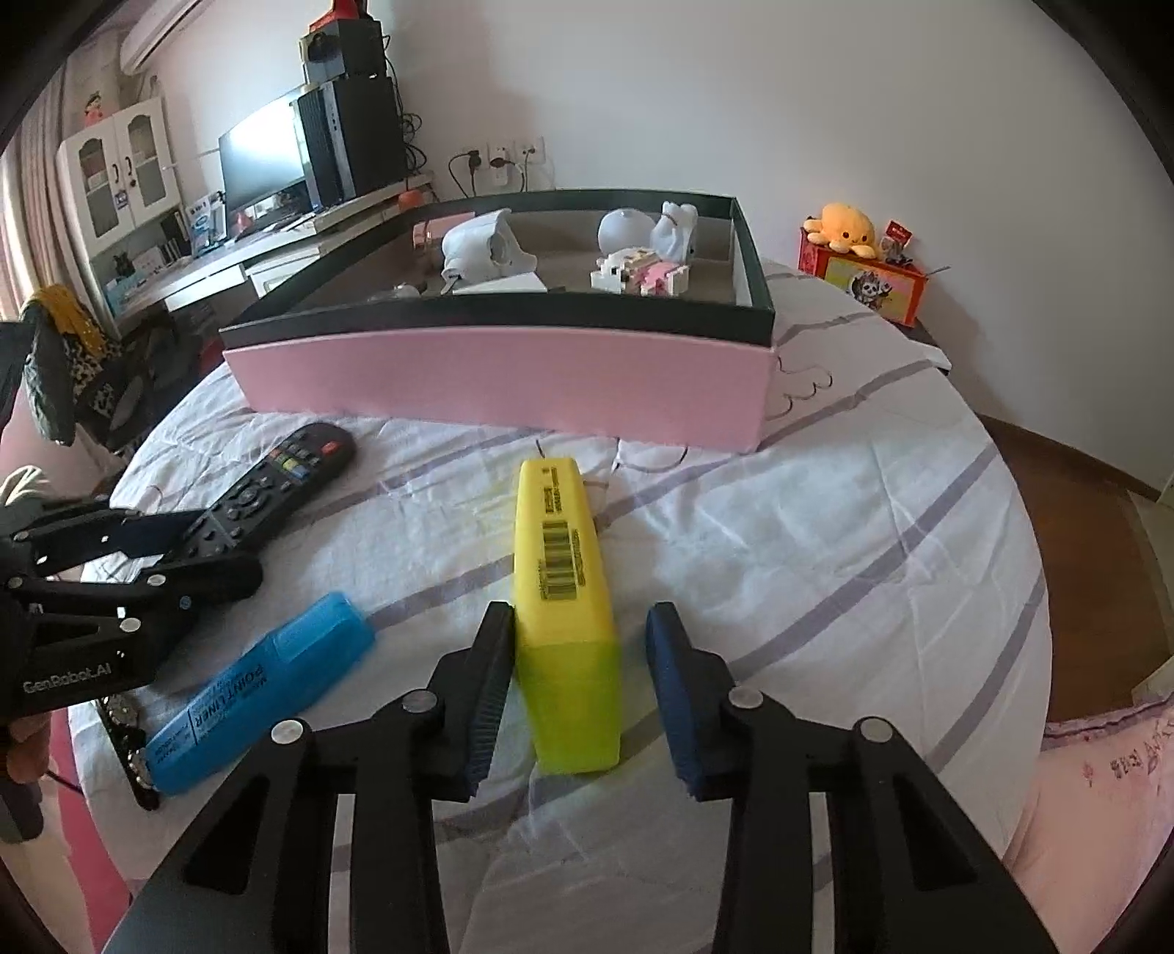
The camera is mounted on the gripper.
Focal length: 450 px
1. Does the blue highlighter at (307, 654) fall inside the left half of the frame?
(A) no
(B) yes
B
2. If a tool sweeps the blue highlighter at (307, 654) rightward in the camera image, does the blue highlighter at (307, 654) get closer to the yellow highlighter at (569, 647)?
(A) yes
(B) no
A
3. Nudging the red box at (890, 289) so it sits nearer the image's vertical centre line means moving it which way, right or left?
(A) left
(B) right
A
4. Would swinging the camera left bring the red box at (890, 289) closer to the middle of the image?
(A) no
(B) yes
A
